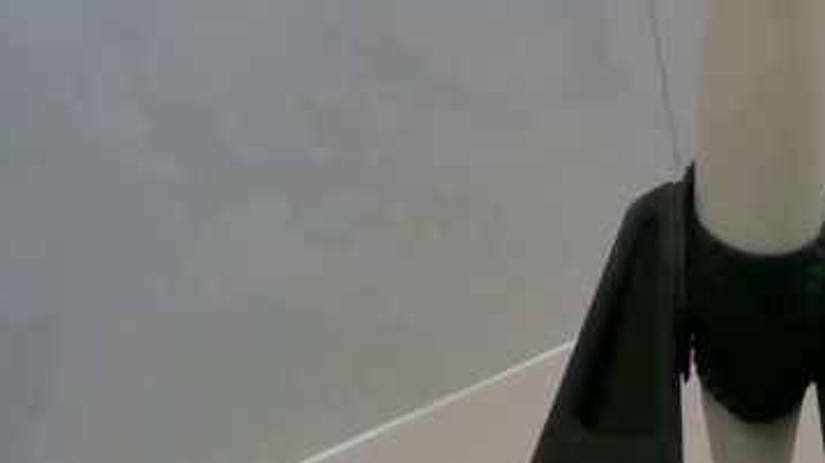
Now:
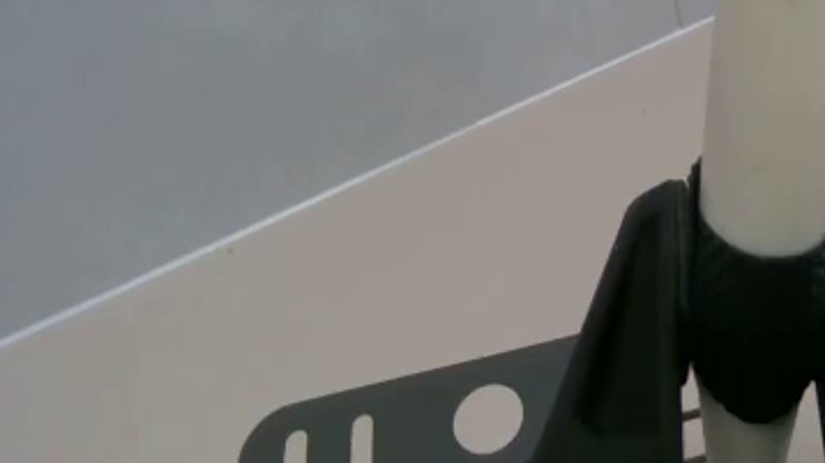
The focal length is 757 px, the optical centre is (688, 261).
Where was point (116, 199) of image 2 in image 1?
[173, 423]
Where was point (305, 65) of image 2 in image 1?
[362, 304]
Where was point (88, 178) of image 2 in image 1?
[153, 404]
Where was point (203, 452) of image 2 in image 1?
out of view
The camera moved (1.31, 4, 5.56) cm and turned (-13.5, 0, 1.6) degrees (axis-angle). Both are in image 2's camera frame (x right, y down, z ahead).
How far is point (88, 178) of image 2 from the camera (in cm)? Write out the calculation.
Match in image 1: (153, 404)
Lens distortion: small
Corrected for the turn = (153, 404) rotated by (13.5, 0, -1.6) degrees = (165, 239)
Shift in x = 165 - 88 = 77 px
Pixels from centre = 165 - 688 = -523 px
Depth = (focal length × move right - pixels from centre × move ahead) / shift = (757 × 1.31 - (-523) × 5.56) / 77 = (991.67 - (-2907.88)) / 77 = 3899.55 / 77 = 50.6 cm
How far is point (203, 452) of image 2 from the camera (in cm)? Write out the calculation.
Match in image 1: out of view, so can't triangulate
Depth ≈ 45.2 cm
